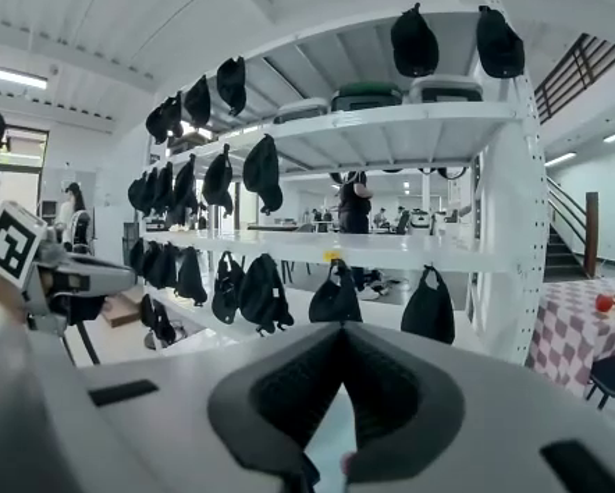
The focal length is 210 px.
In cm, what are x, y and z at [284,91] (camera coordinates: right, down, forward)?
(-16.7, -89.3, 105.0)

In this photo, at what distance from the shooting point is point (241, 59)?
0.715 m

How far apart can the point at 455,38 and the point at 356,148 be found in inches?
25.19

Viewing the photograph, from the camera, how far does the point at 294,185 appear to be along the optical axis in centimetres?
583.0

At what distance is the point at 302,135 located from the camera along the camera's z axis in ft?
2.188

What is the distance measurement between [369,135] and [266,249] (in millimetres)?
556

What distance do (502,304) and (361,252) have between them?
0.814 m

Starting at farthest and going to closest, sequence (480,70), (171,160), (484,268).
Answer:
1. (171,160)
2. (480,70)
3. (484,268)

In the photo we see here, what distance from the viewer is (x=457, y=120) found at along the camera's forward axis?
0.429 m

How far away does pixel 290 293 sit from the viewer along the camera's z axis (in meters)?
1.370

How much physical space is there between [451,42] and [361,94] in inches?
17.96

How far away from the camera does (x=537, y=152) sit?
0.314 m

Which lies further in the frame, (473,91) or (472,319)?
(472,319)

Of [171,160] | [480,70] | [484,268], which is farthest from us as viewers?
[171,160]

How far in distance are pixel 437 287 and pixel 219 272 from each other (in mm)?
791

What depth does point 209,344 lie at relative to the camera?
1.541 m

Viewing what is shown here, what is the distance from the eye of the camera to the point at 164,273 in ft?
3.440

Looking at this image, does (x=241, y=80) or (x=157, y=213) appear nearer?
(x=241, y=80)

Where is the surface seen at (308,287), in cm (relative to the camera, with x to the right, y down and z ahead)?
(0.2, 55.7, 287.3)

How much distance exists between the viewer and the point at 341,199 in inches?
86.14

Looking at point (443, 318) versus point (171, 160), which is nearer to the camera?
point (443, 318)

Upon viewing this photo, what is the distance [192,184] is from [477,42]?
3.908 ft

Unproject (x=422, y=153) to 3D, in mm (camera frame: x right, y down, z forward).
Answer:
(541, -441, 846)
